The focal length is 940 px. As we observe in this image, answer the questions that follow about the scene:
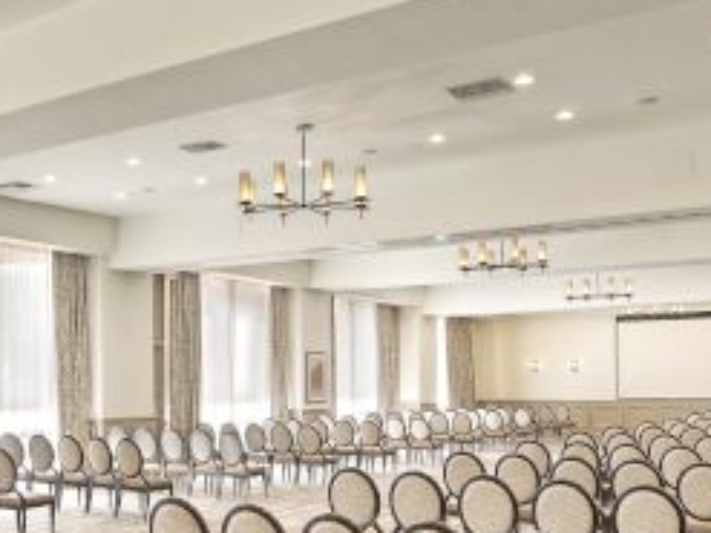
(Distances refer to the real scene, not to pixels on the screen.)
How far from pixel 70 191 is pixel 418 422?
8.36 metres

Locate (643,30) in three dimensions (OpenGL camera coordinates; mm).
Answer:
(1879, 1556, -7076)

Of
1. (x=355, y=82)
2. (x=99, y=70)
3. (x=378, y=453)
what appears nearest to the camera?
(x=99, y=70)

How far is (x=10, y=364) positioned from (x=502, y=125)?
6.78 m

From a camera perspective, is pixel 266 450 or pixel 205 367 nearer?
pixel 266 450

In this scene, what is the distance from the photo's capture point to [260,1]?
510 cm

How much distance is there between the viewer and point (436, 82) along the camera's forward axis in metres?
7.90

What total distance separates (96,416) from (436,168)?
5.81 meters

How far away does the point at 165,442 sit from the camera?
11598 mm

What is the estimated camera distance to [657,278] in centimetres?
2127

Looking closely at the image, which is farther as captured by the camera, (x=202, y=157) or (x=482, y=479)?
(x=202, y=157)

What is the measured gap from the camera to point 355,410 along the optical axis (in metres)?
20.2

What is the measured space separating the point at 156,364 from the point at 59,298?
7.09 feet

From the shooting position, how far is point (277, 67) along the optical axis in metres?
5.54

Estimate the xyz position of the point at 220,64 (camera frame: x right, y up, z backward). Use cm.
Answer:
(-78, 113, -542)

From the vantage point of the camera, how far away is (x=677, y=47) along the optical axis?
7.49 meters

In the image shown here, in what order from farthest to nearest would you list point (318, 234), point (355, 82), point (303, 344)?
point (303, 344), point (318, 234), point (355, 82)

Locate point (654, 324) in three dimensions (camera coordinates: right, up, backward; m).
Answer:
(7.16, -1.52, -24.80)

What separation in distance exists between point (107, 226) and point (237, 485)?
13.7 feet

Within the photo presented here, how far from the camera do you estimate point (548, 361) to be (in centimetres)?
2608

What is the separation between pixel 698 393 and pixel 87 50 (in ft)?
69.8

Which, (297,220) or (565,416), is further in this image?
(565,416)

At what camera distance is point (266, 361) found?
1719 centimetres
